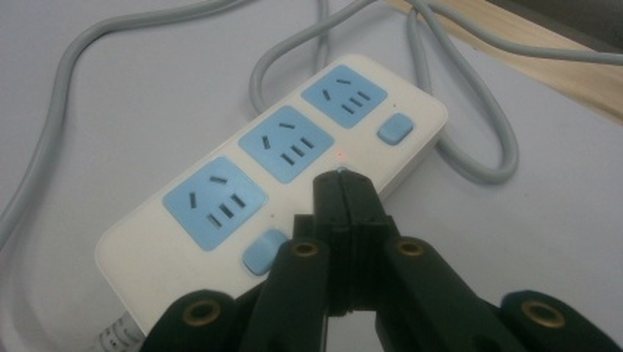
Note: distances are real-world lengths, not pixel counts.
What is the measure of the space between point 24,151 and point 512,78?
309 mm

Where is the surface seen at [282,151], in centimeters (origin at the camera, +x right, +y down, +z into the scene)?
(-1.3, -1.1, 14.9)

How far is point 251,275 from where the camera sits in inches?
4.78

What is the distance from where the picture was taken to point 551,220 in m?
0.165

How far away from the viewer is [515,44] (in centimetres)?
23.7

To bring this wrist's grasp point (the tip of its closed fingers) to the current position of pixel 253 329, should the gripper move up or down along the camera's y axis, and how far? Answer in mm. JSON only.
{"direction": "down", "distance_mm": 18}

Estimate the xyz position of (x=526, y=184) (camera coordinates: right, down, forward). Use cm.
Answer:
(11.9, 0.5, 17.5)

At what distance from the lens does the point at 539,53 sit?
0.753 feet

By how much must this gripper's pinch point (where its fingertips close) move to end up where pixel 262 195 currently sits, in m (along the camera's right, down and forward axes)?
(-0.030, 0.002, 0.025)

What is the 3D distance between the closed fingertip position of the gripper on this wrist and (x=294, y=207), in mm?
28

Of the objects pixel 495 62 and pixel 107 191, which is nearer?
pixel 107 191

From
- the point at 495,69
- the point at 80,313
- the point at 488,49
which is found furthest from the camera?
the point at 488,49

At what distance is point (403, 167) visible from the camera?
147 mm

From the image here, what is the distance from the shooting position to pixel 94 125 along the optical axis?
0.637ft

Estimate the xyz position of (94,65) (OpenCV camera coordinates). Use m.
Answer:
(-0.151, -0.077, 0.221)

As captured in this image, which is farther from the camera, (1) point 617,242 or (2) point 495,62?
(2) point 495,62

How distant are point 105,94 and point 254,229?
0.155 m

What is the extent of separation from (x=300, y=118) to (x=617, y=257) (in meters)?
0.170

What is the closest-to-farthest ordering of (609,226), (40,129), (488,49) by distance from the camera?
(609,226), (40,129), (488,49)

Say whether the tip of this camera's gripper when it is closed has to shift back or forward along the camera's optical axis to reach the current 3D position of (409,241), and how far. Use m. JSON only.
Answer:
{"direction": "back", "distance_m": 0.039}

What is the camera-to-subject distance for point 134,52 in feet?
0.749

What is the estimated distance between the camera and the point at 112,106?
0.202 metres

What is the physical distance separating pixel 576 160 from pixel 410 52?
0.123 m

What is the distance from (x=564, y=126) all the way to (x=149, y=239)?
23.9cm

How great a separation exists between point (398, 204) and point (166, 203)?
4.43 inches

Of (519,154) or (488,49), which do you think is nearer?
(519,154)

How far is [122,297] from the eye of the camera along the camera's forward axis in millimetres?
117
